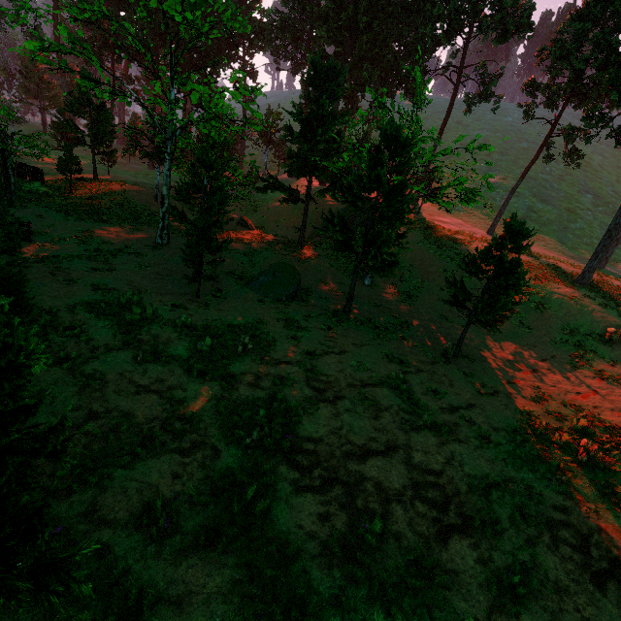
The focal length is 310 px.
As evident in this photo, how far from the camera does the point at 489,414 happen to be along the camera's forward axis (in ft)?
34.0

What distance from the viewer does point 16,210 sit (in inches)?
739

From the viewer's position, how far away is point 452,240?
27219mm

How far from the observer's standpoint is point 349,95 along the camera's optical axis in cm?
4159

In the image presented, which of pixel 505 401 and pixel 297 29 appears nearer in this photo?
pixel 505 401

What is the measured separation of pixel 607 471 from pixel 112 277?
63.0 feet

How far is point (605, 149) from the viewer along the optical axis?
6969 cm

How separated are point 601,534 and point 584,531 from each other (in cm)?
41

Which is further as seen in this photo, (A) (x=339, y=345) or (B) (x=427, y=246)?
(B) (x=427, y=246)

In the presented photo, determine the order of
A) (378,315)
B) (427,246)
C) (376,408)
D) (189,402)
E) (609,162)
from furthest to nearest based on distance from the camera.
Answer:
(609,162) > (427,246) > (378,315) > (376,408) > (189,402)

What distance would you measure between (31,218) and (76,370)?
15.6 meters

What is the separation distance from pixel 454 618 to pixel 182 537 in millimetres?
4538

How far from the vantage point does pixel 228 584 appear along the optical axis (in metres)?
4.74

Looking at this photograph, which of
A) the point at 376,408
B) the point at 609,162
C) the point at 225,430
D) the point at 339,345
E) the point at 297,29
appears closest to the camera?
the point at 225,430

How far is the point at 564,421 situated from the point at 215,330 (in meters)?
12.9

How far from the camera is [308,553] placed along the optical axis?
5340 mm

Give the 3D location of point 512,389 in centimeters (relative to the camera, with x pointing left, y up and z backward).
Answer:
(-811, -317, -1245)

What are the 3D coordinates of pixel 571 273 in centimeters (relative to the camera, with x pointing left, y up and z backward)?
(-1913, 274, -2280)

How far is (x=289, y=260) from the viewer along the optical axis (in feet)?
69.8

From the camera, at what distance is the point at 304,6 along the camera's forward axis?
37.3 metres

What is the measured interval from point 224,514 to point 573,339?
19390 mm

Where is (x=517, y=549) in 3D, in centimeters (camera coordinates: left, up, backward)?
(-412, -475, -617)

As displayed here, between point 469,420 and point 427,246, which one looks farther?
point 427,246
